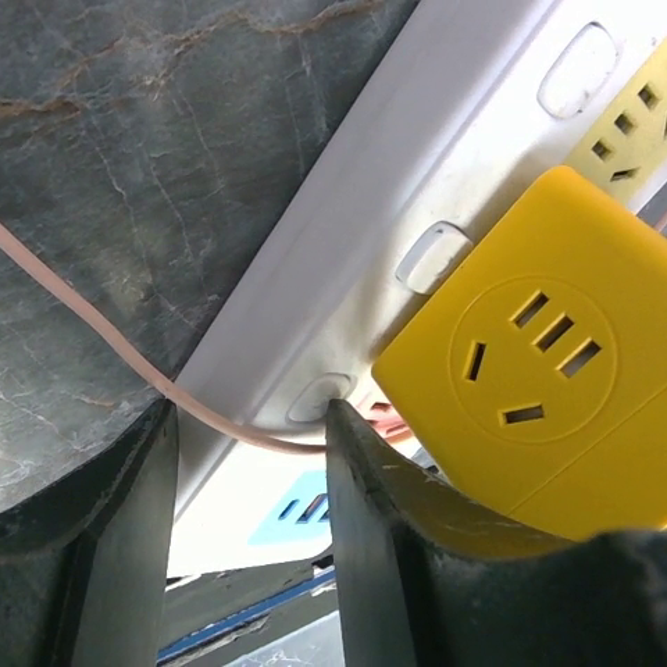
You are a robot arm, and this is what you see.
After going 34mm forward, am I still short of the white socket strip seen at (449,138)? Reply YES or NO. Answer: NO
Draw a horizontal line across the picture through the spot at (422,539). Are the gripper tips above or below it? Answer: Above
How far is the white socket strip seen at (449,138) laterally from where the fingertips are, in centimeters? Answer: Right: 3.6cm
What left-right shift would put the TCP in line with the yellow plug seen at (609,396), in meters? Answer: Right: 0.061m
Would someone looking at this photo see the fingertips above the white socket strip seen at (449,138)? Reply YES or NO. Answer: NO
